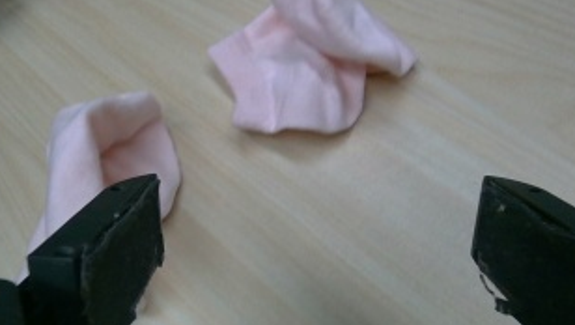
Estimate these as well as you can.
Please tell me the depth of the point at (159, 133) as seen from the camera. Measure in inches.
8.1 in
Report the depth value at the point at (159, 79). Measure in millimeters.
234 mm
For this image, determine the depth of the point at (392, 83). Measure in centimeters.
20.6 cm
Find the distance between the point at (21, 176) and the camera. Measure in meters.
0.217 m
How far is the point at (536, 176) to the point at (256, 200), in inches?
4.8 in
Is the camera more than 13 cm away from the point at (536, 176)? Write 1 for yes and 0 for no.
1
